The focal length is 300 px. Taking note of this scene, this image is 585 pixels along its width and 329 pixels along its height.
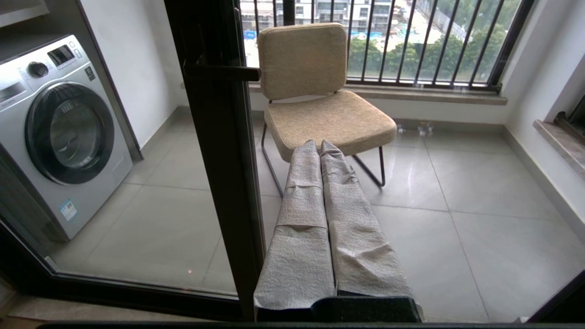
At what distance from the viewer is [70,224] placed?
1.404 meters

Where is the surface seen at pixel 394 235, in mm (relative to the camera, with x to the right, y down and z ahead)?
(511, 309, 1475)

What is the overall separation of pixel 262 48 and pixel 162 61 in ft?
3.081

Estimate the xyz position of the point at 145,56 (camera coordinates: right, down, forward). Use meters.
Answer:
(-0.928, -0.743, 1.898)

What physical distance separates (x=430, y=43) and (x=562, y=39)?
2.235 feet

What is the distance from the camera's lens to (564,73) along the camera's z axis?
162.1 cm

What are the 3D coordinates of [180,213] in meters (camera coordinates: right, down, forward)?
(-0.590, 0.219, 1.595)

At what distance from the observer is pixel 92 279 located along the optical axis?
47.73 inches

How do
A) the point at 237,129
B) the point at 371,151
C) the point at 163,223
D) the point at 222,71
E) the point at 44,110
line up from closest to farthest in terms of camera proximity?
the point at 222,71 < the point at 237,129 < the point at 44,110 < the point at 163,223 < the point at 371,151

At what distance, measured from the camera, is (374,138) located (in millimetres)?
1452

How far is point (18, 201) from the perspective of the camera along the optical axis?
118.0 cm

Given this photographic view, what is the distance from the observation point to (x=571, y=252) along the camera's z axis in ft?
4.558

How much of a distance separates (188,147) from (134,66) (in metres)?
0.573

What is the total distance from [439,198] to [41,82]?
1950mm

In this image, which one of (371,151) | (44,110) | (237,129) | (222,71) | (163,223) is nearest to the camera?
(222,71)

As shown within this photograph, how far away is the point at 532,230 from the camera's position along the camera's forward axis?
148.1 centimetres

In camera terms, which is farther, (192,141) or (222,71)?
(192,141)

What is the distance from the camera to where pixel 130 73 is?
5.764ft

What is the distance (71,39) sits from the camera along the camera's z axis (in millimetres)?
1345

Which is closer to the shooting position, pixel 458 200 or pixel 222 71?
pixel 222 71

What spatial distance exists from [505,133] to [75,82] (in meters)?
2.589

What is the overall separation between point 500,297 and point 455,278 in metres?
0.173
